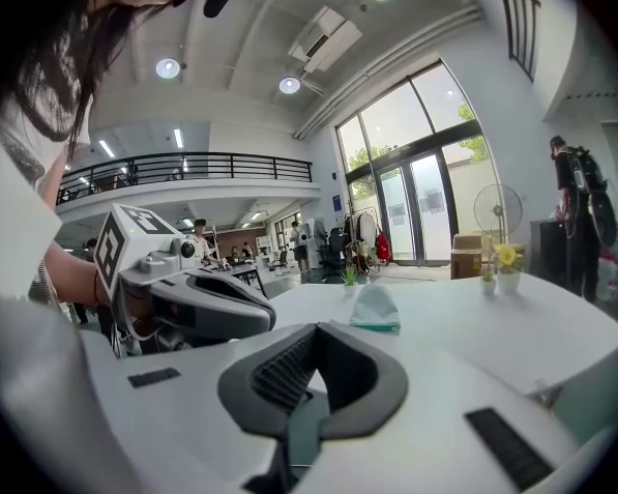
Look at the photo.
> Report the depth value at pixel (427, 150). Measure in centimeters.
Around 233.2 cm.
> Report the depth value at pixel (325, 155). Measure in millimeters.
Looks like 4328 mm.
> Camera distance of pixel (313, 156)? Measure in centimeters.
Around 474.9 cm.
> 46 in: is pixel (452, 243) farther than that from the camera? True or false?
true
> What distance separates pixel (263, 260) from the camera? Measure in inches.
Its depth is about 207.5 in.
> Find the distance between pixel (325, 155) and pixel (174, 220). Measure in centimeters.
They're about 513.7 cm apart.
